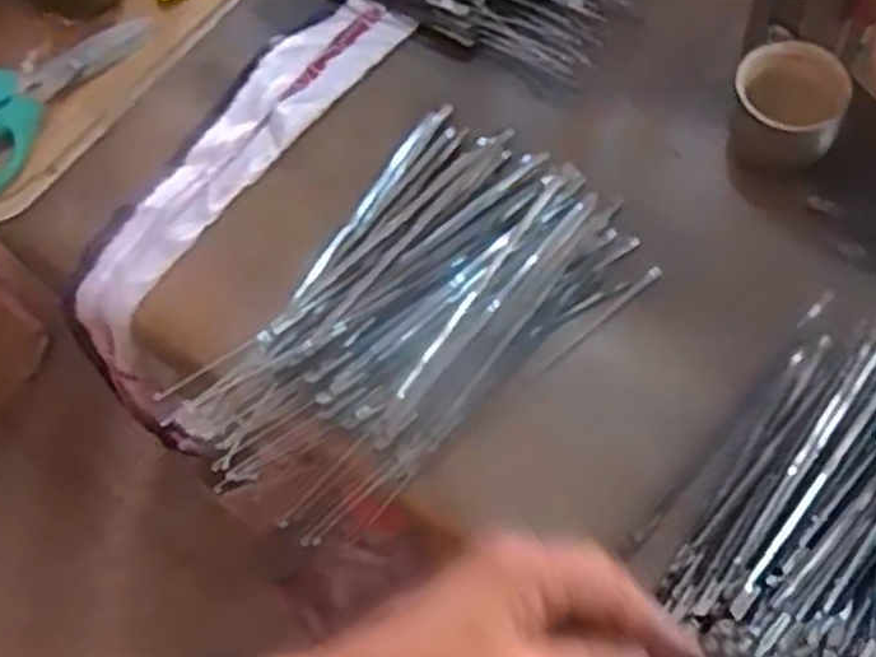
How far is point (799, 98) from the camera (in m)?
0.52
